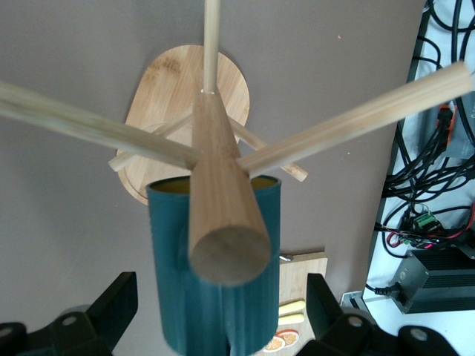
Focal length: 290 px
If the photo were read like a map with north at the top, which of the wooden mug tree at (x=223, y=222) or the cup at (x=215, y=297) would be further north?
the wooden mug tree
Which of the cup at (x=215, y=297) or the wooden mug tree at (x=223, y=222) could the wrist camera touch with a shorter straight move?
the wooden mug tree
If the photo were a map with north at the top, would the wooden mug tree at (x=223, y=222) be south of the cup at (x=215, y=297)?
no
Rebuilding this photo as paper cutout layers, should the wooden mug tree at (x=223, y=222) be placed behind the cup at (x=215, y=297)?
no
